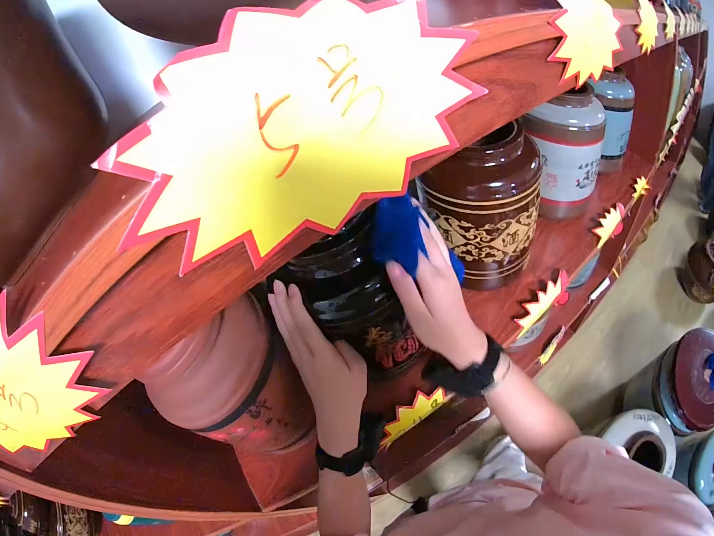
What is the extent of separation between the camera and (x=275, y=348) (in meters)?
0.331

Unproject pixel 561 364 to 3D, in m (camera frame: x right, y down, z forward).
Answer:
(0.989, 0.448, 1.255)

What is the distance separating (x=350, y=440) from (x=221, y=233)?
297mm

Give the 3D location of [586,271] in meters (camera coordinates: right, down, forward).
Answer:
(0.774, 0.000, 0.874)

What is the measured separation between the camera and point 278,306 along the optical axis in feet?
1.035

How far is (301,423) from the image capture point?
0.391 m

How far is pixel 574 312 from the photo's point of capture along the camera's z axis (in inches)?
38.95

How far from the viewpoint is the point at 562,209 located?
0.563 m

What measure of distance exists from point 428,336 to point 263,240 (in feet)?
0.677

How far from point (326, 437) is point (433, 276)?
0.210 meters

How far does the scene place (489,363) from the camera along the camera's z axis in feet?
0.958

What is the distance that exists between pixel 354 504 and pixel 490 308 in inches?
14.65

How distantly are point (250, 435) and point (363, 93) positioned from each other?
1.182ft

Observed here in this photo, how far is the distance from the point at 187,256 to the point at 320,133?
0.066 m

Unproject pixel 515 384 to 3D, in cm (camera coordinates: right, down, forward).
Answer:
(16.5, 11.9, 28.6)

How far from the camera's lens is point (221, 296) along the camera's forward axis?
5.32 inches

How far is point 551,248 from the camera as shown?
1.746ft

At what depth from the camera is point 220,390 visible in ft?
0.902
